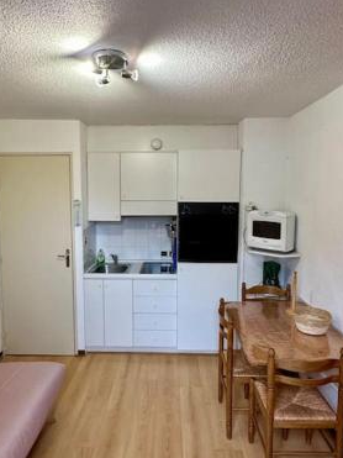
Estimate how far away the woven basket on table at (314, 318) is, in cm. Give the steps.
Endpoints: (293, 320), (331, 320)
Actual span: about 25.2 cm
Apparent span = 331 - 293 = 38 px
Focal length: about 310 px
Distance = focal length * actual span / apparent span = 310 * 25.2 / 38 = 205.6 cm
